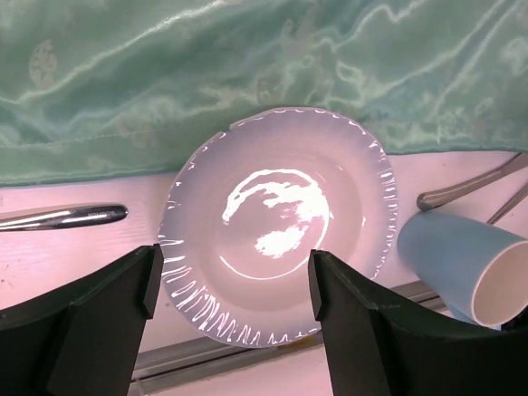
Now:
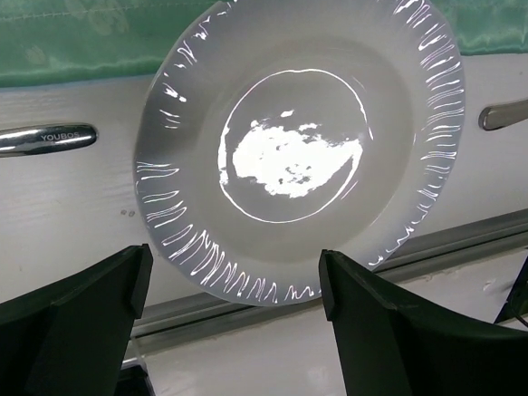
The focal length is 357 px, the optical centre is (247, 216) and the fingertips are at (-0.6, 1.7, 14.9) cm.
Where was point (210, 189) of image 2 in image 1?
[209, 254]
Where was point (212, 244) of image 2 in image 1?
[210, 296]
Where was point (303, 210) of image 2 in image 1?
[282, 269]
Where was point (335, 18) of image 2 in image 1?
[299, 139]
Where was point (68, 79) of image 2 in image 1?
[114, 176]
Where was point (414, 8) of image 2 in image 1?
[353, 130]
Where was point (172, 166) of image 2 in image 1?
[182, 236]
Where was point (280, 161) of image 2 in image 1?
[263, 233]
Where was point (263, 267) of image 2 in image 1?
[249, 315]
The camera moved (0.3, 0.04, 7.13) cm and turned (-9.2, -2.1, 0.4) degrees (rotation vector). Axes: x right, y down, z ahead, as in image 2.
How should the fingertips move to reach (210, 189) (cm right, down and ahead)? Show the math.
Same point in image 1: (209, 254)
Lens distortion: small, but there's too little parallax to triangulate reliably
Estimated depth ~ 23.4 cm
Right of the camera = (x - centre x) * depth / focal length = (210 - 247) * 23.4 / 357 = -2.4 cm
Down from the camera = (y - centre y) * depth / focal length = (189 - 216) * 23.4 / 357 = -1.8 cm
Offset = (right, down, depth) - fingertips = (-2.4, -1.8, 23.4) - (-0.6, 1.7, 14.9) = (-1.8, -3.5, 8.5) cm
Between the fingers? no
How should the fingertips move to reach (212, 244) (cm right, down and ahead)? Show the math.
Same point in image 1: (210, 296)
Lens distortion: small
Corrected for the turn = (210, 296) rotated by (9.2, 2.1, -0.4) degrees = (224, 237)
Shift in x = 224 - 212 = 12 px
Pixels from centre = 224 - 247 = -23 px
Depth = (focal length * move right - pixels from centre * move ahead) / shift = (357 * 0.3 - (-23) * 7.13) / 12 = (107.1 - (-163.99)) / 12 = 271.09 / 12 = 22.6 cm
Right of the camera = (x - centre x) * depth / focal length = (212 - 247) * 22.6 / 357 = -2.2 cm
Down from the camera = (y - centre y) * depth / focal length = (244 - 216) * 22.6 / 357 = 1.8 cm
Offset = (right, down, depth) - fingertips = (-2.2, 1.8, 22.6) - (-0.6, 1.7, 14.9) = (-1.6, 0.1, 7.7) cm
Between the fingers? no
